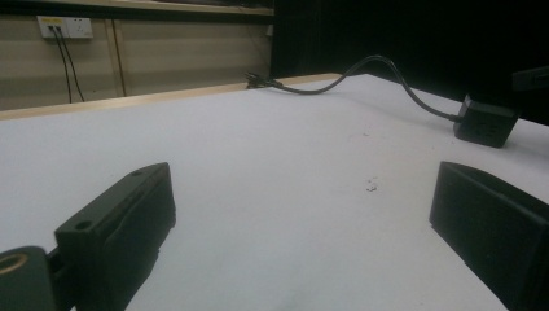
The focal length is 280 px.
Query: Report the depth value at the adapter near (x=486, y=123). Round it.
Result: 37 cm
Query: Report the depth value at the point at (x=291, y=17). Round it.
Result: 132 cm
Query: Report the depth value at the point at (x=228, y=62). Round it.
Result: 162 cm
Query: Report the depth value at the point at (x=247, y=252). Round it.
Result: 19 cm
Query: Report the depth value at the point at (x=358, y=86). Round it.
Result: 59 cm
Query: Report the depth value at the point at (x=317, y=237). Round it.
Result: 21 cm
